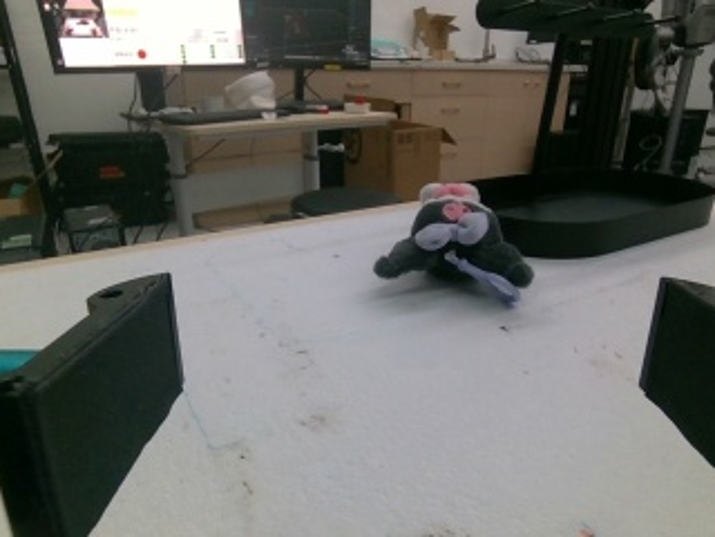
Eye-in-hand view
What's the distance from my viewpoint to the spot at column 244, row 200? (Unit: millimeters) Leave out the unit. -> 1981
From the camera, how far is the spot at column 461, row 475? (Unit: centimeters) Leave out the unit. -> 17.6
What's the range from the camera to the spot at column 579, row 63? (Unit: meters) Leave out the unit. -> 3.030
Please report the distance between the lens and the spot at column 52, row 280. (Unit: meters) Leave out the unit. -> 0.342
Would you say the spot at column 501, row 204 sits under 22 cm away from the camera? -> nope
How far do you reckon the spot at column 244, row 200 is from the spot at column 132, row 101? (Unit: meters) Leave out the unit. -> 1.281
